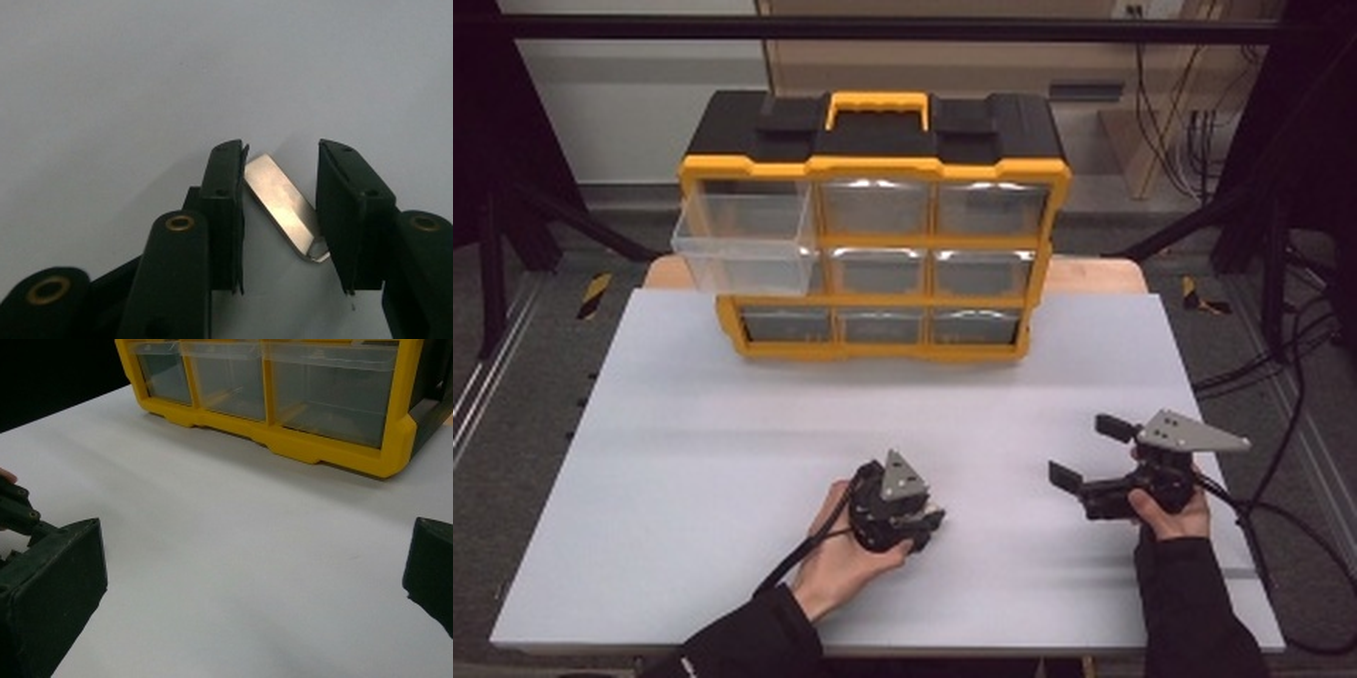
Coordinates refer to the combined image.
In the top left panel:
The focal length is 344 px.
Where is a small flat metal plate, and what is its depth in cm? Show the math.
Location: (286, 204)
Edges: (251, 160), (327, 257)
Apparent size = √((327 - 251)² + (257 - 160)²) = 123 px
True size ≈ 3.9 cm
Depth = focal length × true size / apparent size = 344 × 3.9 / 123 = 10.9 cm
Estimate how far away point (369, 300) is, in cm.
9.9
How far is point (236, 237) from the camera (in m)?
0.07
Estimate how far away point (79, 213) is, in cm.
10.7
